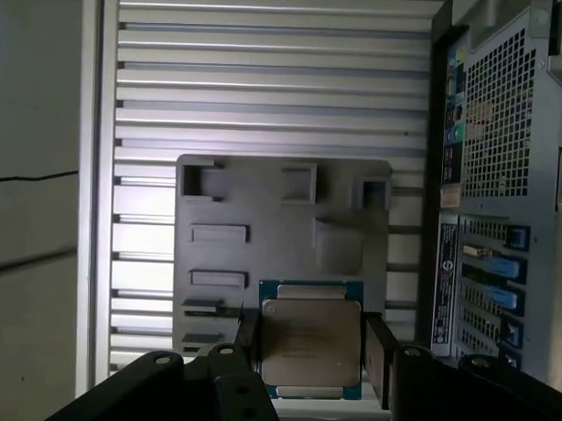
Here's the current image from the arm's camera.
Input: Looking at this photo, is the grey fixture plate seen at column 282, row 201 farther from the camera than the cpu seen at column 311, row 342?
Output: yes
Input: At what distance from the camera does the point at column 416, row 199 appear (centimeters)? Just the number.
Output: 37.0
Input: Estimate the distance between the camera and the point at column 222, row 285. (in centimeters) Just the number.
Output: 36.1
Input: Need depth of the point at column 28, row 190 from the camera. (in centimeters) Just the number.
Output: 121.1
